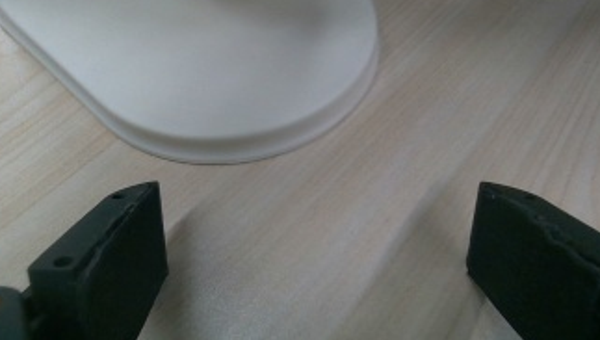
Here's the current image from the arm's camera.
<question>The spot at (0, 203) — depth? Answer in centimetres.</question>
<answer>Approximately 10.9 cm</answer>
<question>The spot at (342, 153) — depth? Answer in centimetres.</question>
<answer>Approximately 12.5 cm</answer>
<question>The spot at (188, 10) — depth? Answer in centimetres.</question>
<answer>Approximately 13.8 cm</answer>
